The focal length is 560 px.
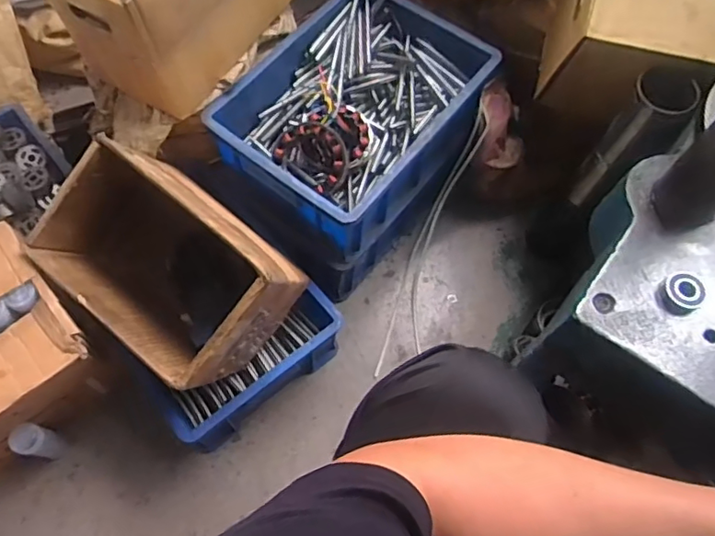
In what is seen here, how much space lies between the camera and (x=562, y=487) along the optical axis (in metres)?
0.38

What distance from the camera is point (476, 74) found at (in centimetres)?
93.7

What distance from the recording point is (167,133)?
2.829ft

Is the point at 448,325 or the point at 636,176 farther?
the point at 448,325

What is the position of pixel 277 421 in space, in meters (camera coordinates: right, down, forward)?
(-0.138, 0.264, 0.950)

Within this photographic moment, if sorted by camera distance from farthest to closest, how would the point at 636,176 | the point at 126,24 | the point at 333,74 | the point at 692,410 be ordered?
the point at 333,74 > the point at 126,24 > the point at 636,176 > the point at 692,410

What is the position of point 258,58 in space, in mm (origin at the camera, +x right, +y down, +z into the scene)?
(-164, -341, 927)

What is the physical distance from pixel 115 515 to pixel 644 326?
81.8 centimetres

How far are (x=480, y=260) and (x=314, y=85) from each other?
1.533ft

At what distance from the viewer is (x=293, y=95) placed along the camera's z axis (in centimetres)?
98.4

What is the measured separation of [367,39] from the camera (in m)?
1.02

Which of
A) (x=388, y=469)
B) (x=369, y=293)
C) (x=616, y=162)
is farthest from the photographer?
(x=369, y=293)

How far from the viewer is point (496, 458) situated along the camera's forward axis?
386 mm

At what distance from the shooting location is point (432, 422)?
18.64 inches

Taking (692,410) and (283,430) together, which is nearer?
(692,410)

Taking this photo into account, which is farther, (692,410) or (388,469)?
(692,410)

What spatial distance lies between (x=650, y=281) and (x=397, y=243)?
575 mm

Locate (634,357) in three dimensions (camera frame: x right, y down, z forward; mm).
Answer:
(267, 87, 558)

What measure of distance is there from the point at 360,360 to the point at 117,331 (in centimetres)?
44.7

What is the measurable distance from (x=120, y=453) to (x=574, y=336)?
0.74m

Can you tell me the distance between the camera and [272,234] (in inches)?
39.34

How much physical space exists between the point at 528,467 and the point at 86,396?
79.5cm

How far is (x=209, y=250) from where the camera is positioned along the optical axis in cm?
87.4
